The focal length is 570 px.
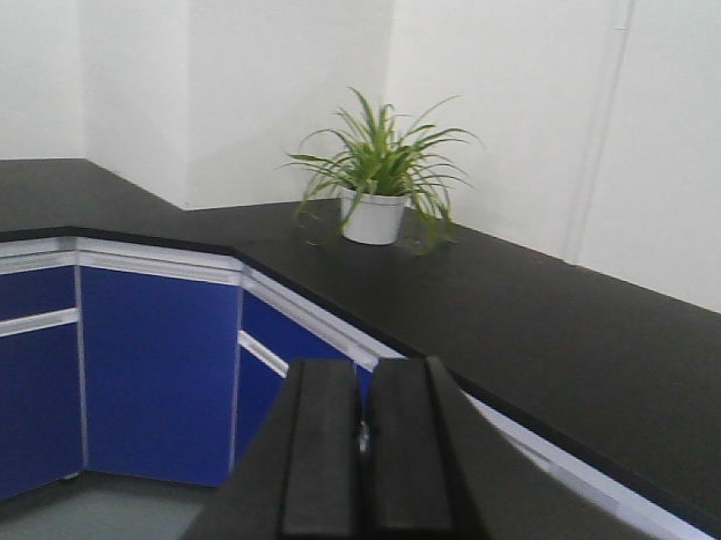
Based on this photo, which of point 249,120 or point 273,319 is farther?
point 249,120

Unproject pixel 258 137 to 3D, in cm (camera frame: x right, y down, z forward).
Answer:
(-27.3, -35.7, 152.3)

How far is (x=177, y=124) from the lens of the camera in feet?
4.654

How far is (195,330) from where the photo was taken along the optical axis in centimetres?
131.6

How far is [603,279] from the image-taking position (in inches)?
51.33

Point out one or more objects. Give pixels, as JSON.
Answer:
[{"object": "transparent chemical", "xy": [361, 435]}]

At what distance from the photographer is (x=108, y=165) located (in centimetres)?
177.5

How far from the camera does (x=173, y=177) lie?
1483mm

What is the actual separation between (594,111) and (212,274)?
0.942 metres

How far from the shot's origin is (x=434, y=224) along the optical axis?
1.429m

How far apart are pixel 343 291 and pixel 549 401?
0.434 meters

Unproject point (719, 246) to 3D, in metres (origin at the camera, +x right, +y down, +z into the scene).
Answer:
(0.735, -0.048, 1.176)

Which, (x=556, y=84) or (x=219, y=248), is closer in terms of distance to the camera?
(x=219, y=248)

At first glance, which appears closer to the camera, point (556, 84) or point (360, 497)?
point (360, 497)

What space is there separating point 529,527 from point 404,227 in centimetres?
149.0

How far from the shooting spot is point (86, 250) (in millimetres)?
1272

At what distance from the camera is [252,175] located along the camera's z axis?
61.01 inches

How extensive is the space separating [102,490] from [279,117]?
1.084 m
